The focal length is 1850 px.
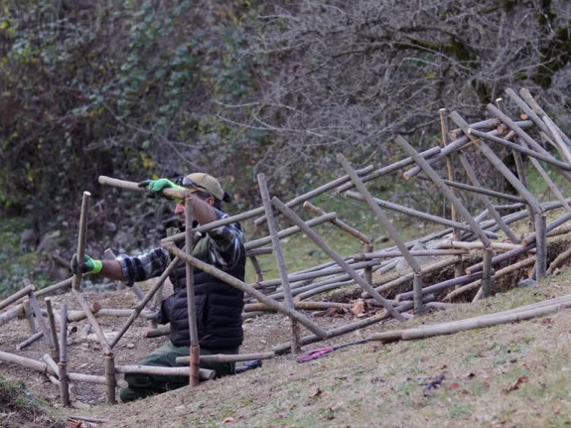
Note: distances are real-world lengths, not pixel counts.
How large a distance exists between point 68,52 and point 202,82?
2726mm

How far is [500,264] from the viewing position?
56.4 feet

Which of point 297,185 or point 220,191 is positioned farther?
point 297,185

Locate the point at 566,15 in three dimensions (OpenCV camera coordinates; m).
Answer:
(3.59, -2.54, 23.61)

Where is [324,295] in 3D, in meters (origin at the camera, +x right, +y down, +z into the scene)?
(0.38, 0.79, 18.01)

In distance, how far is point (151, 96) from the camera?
117 feet

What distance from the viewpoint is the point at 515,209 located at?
22320 millimetres

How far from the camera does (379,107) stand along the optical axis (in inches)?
985

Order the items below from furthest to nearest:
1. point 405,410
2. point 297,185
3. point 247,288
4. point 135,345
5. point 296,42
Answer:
point 297,185 > point 296,42 > point 135,345 > point 247,288 > point 405,410

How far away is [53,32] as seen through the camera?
116ft

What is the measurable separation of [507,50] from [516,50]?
170 millimetres

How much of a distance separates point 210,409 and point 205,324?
2303 mm

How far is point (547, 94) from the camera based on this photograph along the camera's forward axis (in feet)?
76.9

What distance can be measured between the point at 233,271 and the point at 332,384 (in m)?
2.32

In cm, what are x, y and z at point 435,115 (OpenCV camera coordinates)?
(198, -130, 2438)

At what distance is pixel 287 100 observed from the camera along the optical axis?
30.5 m

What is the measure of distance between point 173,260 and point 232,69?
2124 cm

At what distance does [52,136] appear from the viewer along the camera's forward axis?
119 ft

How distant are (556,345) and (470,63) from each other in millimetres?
14078

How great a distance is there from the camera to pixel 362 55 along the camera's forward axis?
25.6 m

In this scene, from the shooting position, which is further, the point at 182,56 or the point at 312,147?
the point at 182,56

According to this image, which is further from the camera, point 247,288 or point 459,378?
point 247,288

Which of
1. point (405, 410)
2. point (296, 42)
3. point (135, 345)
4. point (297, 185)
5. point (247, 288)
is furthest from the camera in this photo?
point (297, 185)
